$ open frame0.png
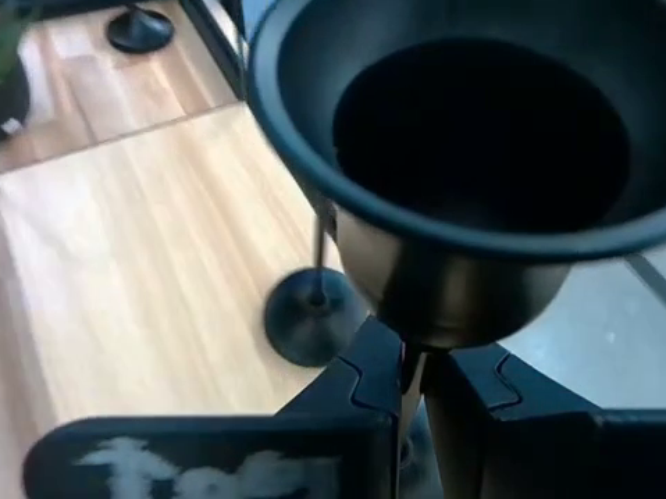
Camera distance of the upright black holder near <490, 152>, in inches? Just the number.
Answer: 3.3
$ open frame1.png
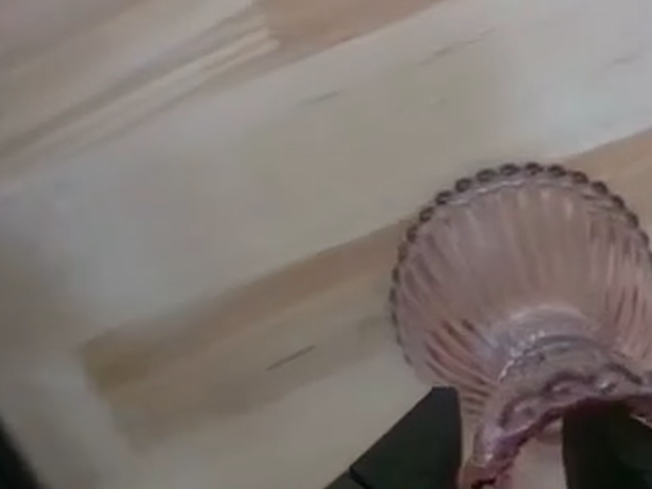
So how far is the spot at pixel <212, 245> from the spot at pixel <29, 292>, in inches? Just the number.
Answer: 2.1
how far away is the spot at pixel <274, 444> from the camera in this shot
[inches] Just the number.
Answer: 7.8
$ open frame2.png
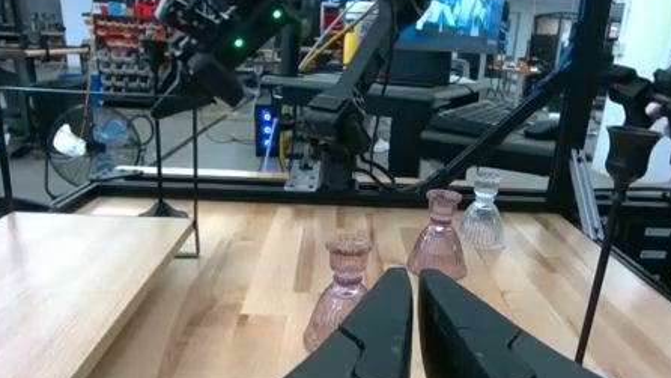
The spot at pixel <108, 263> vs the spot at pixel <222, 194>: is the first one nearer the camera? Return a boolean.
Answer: true
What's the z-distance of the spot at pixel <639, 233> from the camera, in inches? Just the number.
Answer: 34.0
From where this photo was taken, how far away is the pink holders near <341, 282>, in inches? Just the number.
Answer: 15.5
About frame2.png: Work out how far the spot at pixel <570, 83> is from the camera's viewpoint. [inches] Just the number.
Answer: 30.0
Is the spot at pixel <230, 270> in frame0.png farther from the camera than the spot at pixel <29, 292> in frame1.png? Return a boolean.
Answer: true
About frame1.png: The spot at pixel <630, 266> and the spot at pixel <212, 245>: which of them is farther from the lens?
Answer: spot at pixel <212, 245>
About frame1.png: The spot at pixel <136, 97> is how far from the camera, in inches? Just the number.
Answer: 7.0
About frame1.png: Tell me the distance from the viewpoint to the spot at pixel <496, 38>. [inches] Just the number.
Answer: 6.2
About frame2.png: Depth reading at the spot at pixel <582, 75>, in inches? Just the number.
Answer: 29.8
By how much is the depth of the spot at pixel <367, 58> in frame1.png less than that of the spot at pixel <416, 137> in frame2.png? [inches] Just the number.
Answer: 36.9
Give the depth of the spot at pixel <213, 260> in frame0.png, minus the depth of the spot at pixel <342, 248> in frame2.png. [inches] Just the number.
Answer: -2.7
